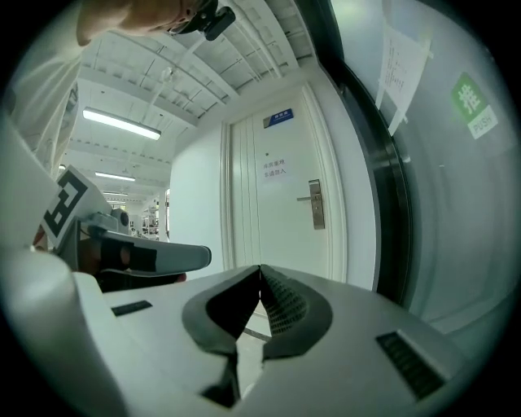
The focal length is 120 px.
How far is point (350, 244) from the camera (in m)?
0.62
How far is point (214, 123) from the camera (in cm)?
147.8
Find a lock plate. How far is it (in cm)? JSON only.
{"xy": [317, 204], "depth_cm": 78.0}
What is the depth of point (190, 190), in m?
1.59
